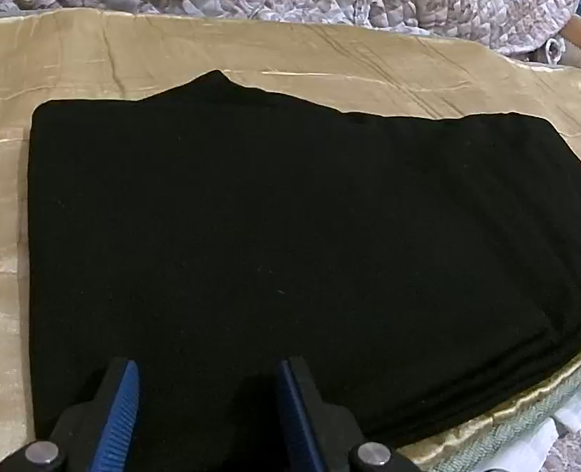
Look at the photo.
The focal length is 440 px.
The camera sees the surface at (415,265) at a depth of 18 centimetres.
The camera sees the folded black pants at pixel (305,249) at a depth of 17 centimetres.
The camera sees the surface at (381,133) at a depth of 26 centimetres.
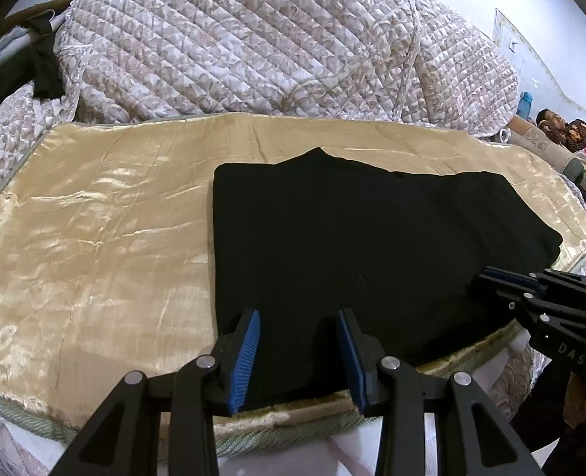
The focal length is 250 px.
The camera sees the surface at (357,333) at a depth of 9 centimetres.
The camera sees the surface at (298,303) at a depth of 13 centimetres.
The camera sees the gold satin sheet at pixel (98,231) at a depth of 17 centimetres.
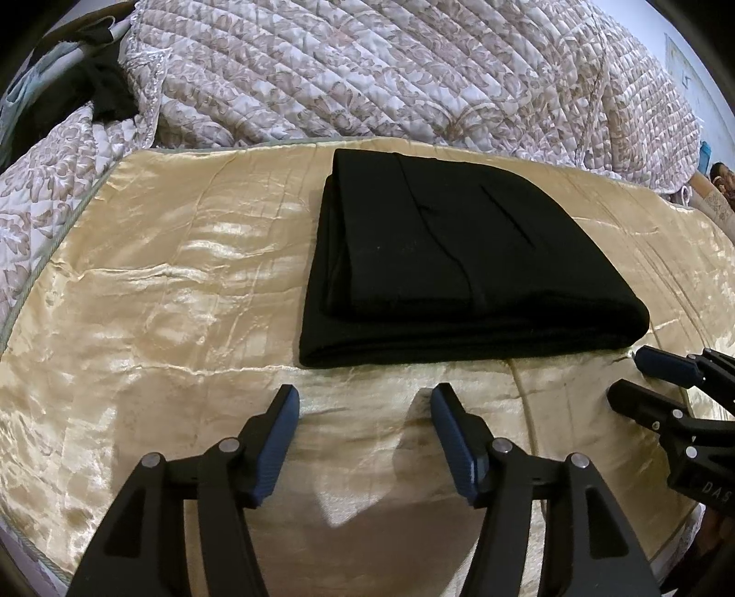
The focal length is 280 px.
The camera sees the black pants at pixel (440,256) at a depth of 13 centimetres.
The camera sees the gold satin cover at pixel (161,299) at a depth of 15 centimetres.
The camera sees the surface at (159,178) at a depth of 25 centimetres.
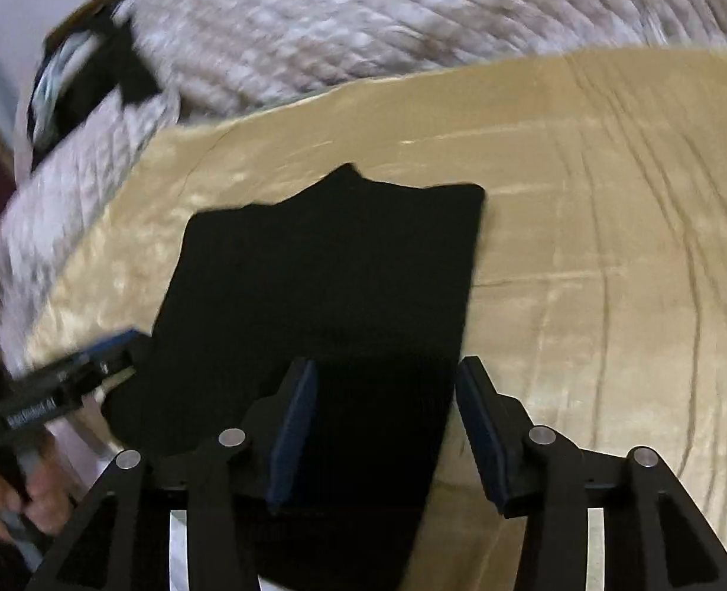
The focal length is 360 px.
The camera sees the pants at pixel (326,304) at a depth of 18 centimetres.
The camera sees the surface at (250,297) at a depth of 20 centimetres.
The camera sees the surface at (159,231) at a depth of 38 centimetres.
